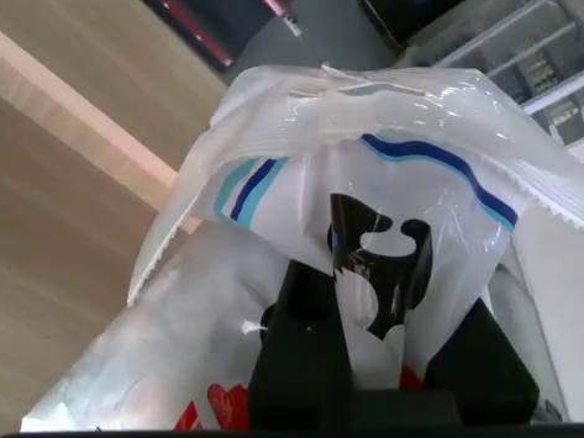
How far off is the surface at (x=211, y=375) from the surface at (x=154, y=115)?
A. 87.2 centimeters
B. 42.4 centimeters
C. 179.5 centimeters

B

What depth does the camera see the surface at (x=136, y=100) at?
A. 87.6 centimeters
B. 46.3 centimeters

B

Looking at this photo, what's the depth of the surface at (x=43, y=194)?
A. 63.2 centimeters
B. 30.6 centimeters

A

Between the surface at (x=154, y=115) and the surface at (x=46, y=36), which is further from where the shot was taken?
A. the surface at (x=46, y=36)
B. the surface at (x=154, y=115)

B

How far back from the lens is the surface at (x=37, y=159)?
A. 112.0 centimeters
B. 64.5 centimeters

B

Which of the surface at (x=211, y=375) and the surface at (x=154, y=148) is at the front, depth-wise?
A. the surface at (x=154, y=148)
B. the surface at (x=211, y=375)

B

